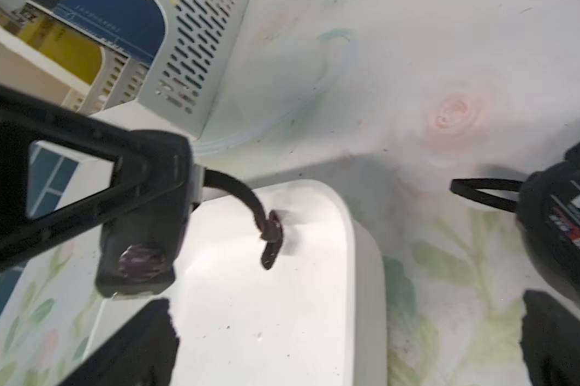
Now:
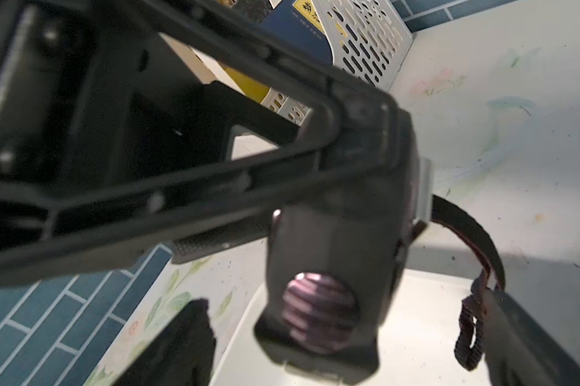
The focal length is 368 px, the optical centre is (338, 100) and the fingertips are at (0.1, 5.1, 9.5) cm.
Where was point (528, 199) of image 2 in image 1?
[352, 110]
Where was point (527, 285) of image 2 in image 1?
[353, 176]
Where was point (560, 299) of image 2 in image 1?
[375, 178]
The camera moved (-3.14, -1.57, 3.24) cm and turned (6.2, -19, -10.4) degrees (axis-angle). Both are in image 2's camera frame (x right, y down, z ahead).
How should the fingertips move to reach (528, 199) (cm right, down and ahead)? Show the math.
Match in image 1: (352, 110)
Lens distortion: small
With the camera's turn undone = (352, 110) rotated by (-6.2, 19, 10.4) degrees = (475, 167)
Shift in x = 475 - 528 = -53 px
Pixels from centre = 475 - 338 = 137 px
Depth = (focal length * move right - pixels from centre * move ahead) / shift = (368 * (-3.14) - 137 * 3.24) / (-53) = (-1155.52 - 443.88) / (-53) = -1599.4 / (-53) = 30.2 cm
Right of the camera ≈ 15.6 cm
Down from the camera ≈ 7.6 cm
Offset = (right, down, depth) - fingertips = (15.6, 7.6, 30.2) - (0.1, 5.1, 9.5) = (15.5, 2.5, 20.7) cm
Between the fingers? no
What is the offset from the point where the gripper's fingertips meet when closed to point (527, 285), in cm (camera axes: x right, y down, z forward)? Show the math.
Match in image 1: (353, 176)
Lens distortion: small
With the camera's turn undone = (353, 176) rotated by (-6.2, 19, 10.4) degrees = (464, 239)
Shift in x = 464 - 527 = -63 px
Pixels from centre = 464 - 338 = 126 px
Depth = (focal length * move right - pixels from centre * move ahead) / shift = (368 * (-3.14) - 126 * 3.24) / (-63) = (-1155.52 - 408.24) / (-63) = -1563.76 / (-63) = 24.8 cm
Right of the camera ≈ 12.7 cm
Down from the camera ≈ 11.7 cm
Offset = (right, down, depth) - fingertips = (12.7, 11.7, 24.8) - (0.1, 5.1, 9.5) = (12.6, 6.6, 15.3) cm
Between the fingers? no
